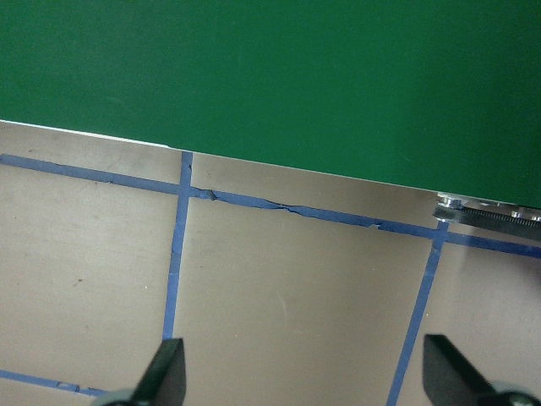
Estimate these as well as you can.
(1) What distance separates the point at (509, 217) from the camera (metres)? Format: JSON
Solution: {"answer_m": 0.293}
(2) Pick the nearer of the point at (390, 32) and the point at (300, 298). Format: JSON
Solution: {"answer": "point at (390, 32)"}
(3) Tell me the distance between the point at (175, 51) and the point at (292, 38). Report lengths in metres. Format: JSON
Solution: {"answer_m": 0.080}
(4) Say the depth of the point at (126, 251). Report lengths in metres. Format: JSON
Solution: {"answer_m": 0.383}
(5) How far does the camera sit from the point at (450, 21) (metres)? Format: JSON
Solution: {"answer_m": 0.255}
